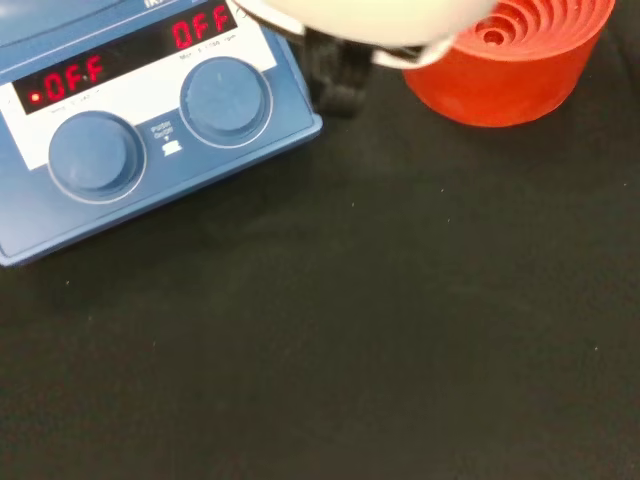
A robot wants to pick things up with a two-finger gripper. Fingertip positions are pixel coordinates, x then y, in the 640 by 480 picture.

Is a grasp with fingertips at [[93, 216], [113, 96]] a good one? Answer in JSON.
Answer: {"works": true}

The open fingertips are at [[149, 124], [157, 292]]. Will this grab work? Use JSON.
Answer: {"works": false, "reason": "slips"}

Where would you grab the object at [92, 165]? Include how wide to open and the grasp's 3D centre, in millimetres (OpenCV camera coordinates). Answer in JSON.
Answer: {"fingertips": [[85, 224], [106, 85]], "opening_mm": 63, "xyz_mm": [-101, -39, 275]}

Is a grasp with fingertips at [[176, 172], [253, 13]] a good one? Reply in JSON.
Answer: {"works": true}

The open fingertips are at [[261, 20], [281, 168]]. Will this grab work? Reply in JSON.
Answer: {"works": false, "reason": "slips"}

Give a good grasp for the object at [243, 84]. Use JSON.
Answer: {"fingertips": [[148, 109], [299, 89]]}

